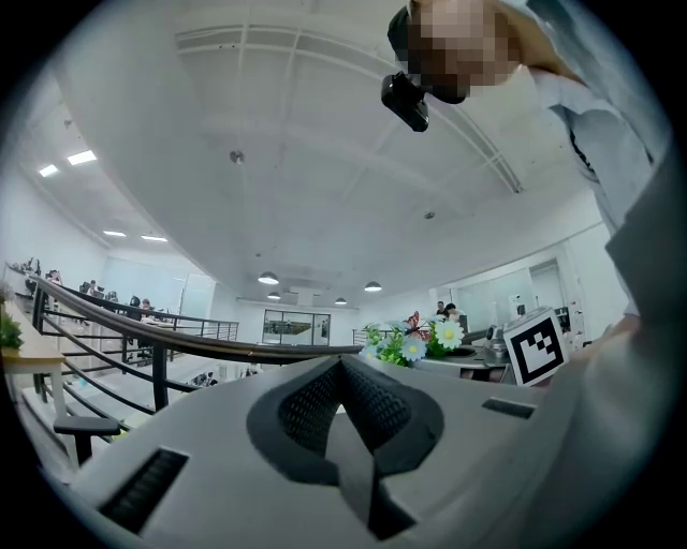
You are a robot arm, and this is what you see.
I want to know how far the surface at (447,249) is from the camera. 394 centimeters
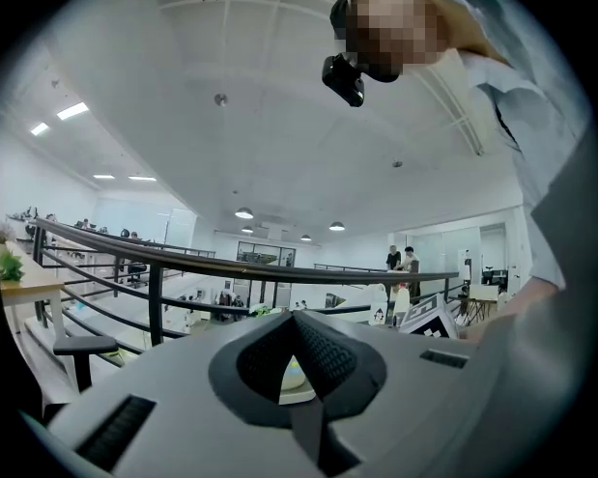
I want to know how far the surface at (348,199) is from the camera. 515 centimeters
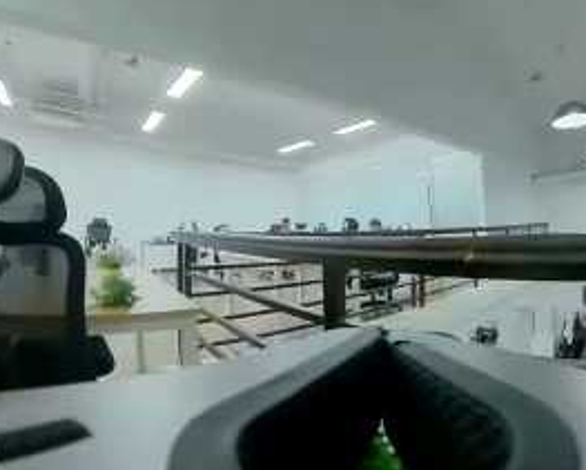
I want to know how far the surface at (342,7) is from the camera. 264 centimeters
